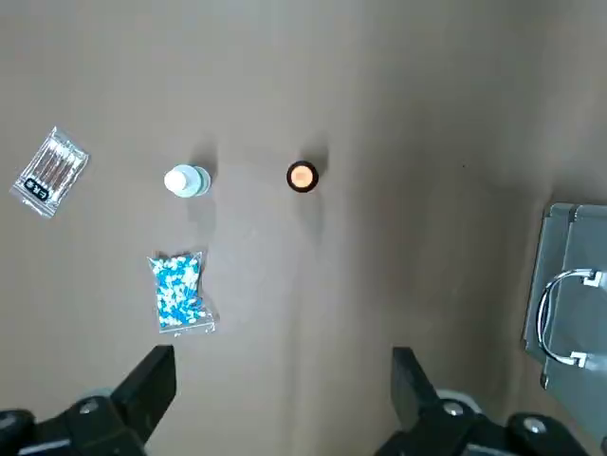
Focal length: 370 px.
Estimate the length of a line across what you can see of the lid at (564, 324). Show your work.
Actual span ≈ 28.0 cm
Endpoints: (564, 202), (564, 406)
Span in pixels = 406 − 202 = 204 px
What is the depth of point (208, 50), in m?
0.57
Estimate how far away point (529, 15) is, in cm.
55.2
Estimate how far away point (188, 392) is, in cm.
63.6
